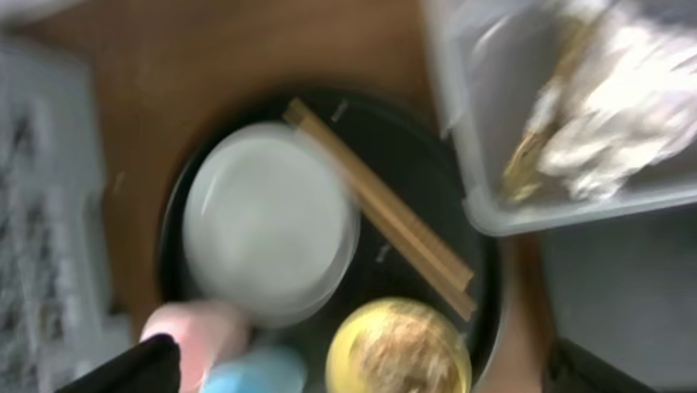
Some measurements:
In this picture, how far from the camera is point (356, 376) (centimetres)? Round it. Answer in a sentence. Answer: The camera is separated from point (356, 376) by 39 centimetres.
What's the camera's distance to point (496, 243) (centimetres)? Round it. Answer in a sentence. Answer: The distance between the lens and point (496, 243) is 38 centimetres.
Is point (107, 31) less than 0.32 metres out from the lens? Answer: No
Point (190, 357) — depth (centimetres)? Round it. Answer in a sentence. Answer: In this image, the depth of point (190, 357) is roughly 40 centimetres.
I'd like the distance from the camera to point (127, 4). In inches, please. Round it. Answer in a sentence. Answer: The estimated depth of point (127, 4) from the camera is 20 inches.
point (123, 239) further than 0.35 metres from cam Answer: Yes
